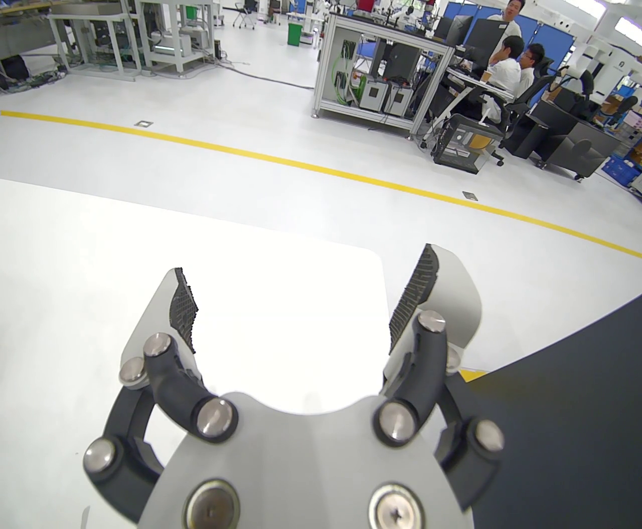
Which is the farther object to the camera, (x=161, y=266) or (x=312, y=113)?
(x=312, y=113)

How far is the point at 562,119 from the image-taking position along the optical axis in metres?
2.563

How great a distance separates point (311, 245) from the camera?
45.4 centimetres

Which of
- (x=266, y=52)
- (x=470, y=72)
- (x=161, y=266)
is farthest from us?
(x=266, y=52)

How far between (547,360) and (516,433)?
20.6 cm

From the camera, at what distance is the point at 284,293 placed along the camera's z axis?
0.377m

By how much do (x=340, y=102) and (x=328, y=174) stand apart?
1.183 metres

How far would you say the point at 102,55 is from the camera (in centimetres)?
287.6

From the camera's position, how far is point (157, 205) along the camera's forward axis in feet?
4.604

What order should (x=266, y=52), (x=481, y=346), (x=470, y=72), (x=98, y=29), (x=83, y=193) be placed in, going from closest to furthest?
1. (x=481, y=346)
2. (x=83, y=193)
3. (x=470, y=72)
4. (x=98, y=29)
5. (x=266, y=52)

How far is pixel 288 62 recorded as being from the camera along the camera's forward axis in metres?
3.967

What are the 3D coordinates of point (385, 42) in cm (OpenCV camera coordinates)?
(78.9, -229.6, 240.2)

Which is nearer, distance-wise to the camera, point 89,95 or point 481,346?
point 481,346

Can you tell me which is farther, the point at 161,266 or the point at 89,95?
the point at 89,95

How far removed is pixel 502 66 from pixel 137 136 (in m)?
3.430

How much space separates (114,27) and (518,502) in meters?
4.578

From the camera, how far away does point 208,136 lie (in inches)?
78.54

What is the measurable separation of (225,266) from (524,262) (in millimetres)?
2046

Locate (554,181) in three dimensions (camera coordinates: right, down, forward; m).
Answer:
(3.053, -0.971, 2.755)

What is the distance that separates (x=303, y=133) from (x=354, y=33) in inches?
40.70

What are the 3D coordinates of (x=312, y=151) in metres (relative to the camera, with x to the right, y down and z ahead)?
(0.005, -0.940, 2.090)

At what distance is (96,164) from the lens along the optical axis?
1.566 meters

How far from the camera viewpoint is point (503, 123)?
2.381 m
